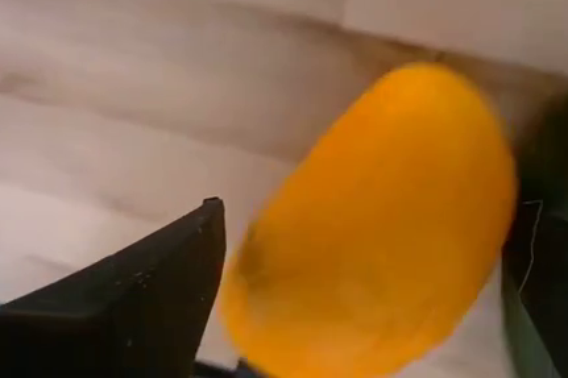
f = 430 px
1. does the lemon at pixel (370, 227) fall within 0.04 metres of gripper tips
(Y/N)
Y.
